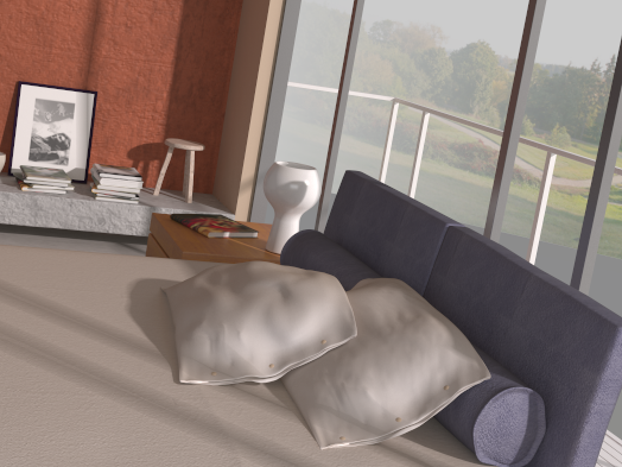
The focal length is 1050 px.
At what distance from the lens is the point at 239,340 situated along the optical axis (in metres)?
2.64

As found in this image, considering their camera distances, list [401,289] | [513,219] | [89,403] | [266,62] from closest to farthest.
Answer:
[89,403] → [401,289] → [266,62] → [513,219]

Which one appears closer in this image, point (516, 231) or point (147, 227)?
point (147, 227)

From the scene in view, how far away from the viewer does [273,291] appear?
9.12 ft

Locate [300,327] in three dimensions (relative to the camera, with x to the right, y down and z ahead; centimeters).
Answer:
(-2, 23, 264)

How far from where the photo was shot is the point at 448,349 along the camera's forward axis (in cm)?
247

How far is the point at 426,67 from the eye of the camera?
2278 centimetres

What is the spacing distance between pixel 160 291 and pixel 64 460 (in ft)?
4.09

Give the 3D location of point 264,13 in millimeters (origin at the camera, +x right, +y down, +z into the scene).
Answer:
(-270, -1262, 5987)

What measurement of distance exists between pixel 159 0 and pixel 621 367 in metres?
4.62

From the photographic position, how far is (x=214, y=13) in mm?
6398

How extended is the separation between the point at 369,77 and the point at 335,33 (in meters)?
1.28

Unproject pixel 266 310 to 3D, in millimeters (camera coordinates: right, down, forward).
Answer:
(-113, 195, 2700)

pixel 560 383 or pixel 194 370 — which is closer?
pixel 560 383

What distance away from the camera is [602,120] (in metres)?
21.6

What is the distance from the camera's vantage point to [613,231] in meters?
21.9

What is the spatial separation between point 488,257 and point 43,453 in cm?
127

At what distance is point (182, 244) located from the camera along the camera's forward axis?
12.9ft

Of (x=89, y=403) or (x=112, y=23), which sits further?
(x=112, y=23)

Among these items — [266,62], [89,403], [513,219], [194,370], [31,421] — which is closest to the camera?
[31,421]

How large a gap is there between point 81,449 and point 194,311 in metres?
0.76

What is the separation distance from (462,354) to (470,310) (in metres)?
0.34

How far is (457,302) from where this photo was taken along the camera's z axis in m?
2.84
